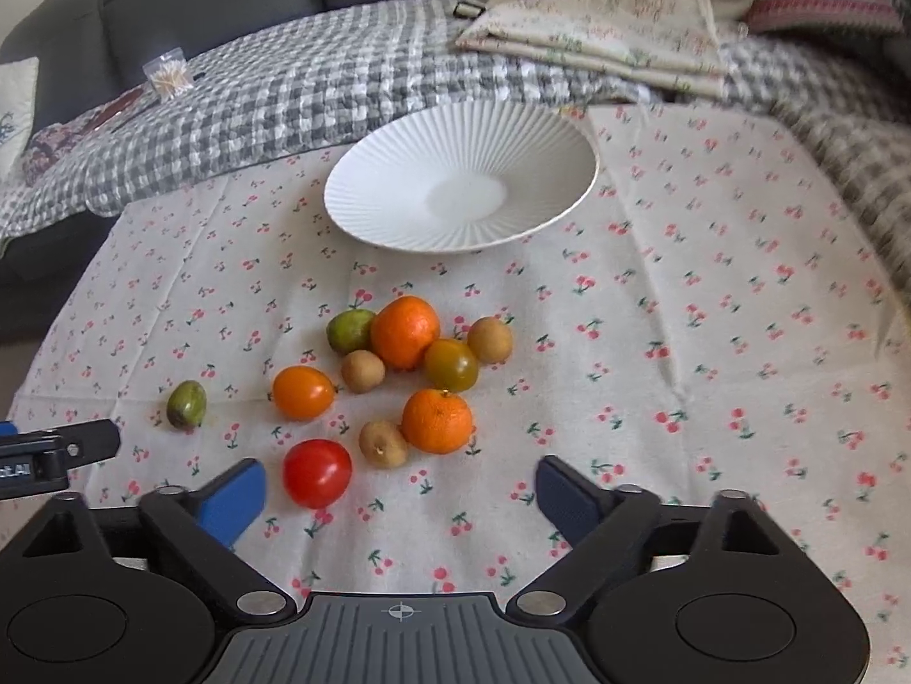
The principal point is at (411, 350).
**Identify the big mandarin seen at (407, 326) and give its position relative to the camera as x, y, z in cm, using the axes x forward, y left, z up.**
(27.6, -0.2, 1.3)

